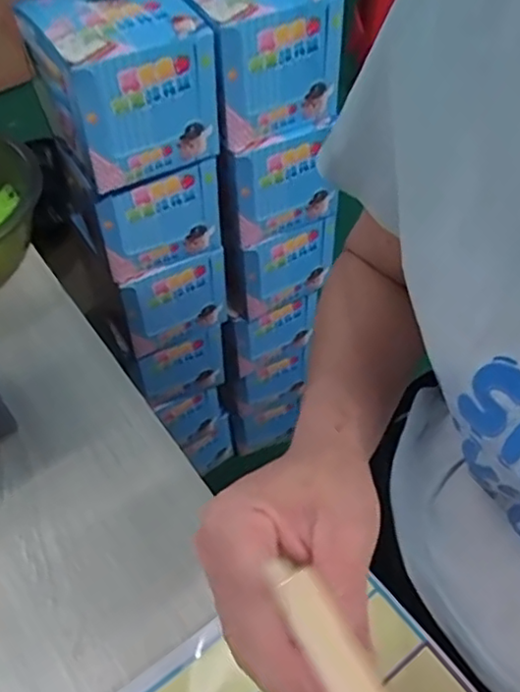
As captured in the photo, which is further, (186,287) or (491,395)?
(186,287)

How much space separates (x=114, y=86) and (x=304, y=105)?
22.9cm

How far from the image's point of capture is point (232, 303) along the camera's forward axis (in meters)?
0.92

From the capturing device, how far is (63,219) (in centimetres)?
119.0

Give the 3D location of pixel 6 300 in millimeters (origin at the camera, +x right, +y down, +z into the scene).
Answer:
(-238, -42, 603)

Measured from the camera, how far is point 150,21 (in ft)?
2.15

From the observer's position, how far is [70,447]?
0.48 m

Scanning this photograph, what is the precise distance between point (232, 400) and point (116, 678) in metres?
0.72

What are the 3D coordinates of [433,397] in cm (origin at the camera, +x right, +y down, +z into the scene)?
(13.2, 3.9, 48.2)

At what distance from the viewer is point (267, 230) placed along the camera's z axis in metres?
0.83

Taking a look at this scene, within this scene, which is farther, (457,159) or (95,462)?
(95,462)

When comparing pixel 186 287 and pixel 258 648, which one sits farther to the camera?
pixel 186 287

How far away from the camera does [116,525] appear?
441 mm

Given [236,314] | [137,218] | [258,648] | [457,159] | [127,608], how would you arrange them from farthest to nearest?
1. [236,314]
2. [137,218]
3. [127,608]
4. [457,159]
5. [258,648]

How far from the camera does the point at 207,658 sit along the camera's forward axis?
0.37 m

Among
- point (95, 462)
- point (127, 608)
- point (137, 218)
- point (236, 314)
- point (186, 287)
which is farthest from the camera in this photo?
point (236, 314)

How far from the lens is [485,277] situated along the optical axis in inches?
10.61

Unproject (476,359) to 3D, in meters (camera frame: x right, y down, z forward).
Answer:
(0.096, 0.006, 0.281)

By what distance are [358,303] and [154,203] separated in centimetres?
41.7

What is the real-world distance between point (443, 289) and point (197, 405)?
2.587 ft

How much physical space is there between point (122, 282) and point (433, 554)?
20.99 inches

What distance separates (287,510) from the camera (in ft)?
0.82

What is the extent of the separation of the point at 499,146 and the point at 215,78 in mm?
497
